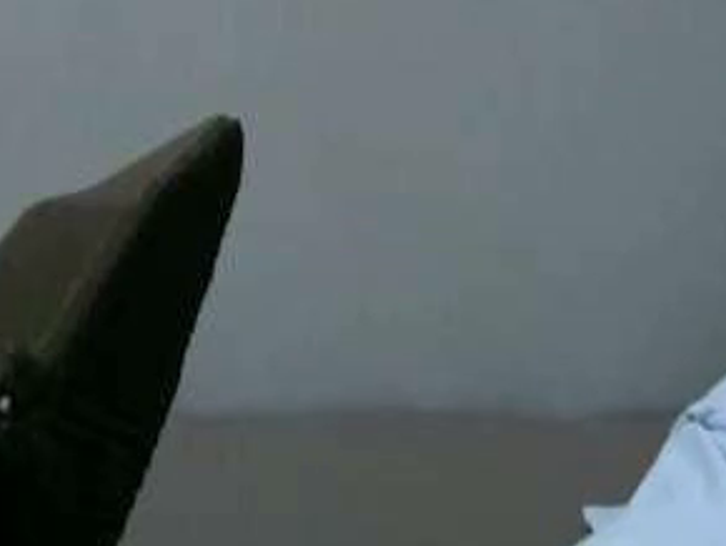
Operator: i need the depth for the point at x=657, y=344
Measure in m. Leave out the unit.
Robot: 0.752
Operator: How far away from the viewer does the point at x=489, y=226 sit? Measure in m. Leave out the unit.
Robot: 0.745
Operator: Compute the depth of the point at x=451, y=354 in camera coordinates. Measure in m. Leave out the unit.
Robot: 0.783
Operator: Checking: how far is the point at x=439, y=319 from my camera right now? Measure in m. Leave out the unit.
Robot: 0.775
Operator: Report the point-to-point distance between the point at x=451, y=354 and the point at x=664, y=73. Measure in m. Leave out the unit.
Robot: 0.279
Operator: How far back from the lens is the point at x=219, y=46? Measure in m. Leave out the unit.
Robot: 0.731
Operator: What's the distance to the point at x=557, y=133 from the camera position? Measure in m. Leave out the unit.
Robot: 0.713
